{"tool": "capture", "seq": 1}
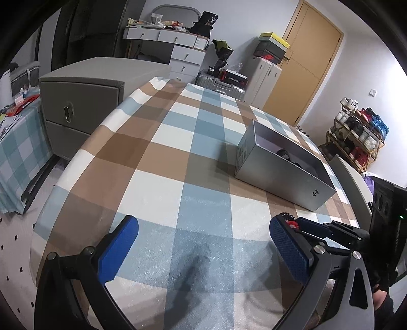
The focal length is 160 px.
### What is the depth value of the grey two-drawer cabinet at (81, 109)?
I'd estimate 30.9 cm.

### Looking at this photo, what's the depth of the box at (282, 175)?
Its depth is about 20.8 cm.

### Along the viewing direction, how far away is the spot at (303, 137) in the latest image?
56.9 cm.

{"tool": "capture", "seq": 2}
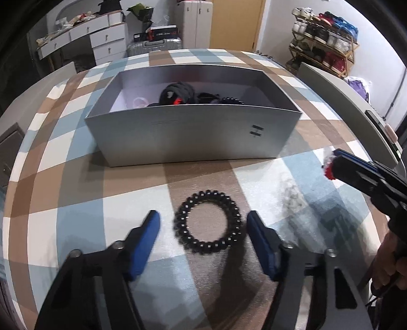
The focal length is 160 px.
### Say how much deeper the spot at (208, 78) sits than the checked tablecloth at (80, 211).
Looks like 6.4 cm.

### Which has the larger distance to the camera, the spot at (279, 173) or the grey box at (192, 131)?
Farther: the spot at (279, 173)

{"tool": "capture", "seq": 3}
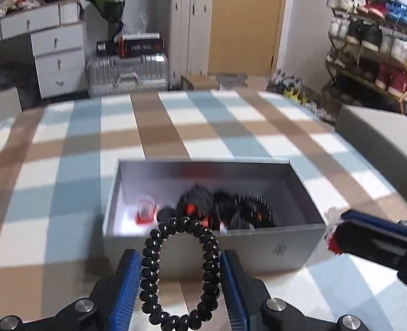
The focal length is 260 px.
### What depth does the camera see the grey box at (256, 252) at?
The grey box at (256, 252) sits about 19.8 cm away.

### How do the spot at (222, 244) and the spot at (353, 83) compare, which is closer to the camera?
Closer: the spot at (222, 244)

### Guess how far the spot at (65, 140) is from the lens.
Close to 38.4 cm.

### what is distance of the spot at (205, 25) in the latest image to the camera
It's roughly 152.4 cm from the lens.

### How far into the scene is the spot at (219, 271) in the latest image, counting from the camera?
The depth is 11.2 cm.

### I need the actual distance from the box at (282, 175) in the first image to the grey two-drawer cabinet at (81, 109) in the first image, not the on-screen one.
Around 49.8 cm, point to point.

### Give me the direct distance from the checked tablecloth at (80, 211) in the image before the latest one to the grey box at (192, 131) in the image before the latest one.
12.8 cm

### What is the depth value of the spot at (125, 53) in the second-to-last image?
Approximately 113.4 cm.

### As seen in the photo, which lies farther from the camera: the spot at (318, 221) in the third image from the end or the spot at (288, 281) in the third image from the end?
The spot at (318, 221) in the third image from the end is further away.

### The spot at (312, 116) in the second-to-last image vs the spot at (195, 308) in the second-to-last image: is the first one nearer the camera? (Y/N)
N

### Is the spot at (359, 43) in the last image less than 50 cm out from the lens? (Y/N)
N

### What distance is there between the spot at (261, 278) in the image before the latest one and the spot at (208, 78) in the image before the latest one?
approx 21.5 cm

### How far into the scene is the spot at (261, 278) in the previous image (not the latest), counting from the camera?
9.5 cm or so.

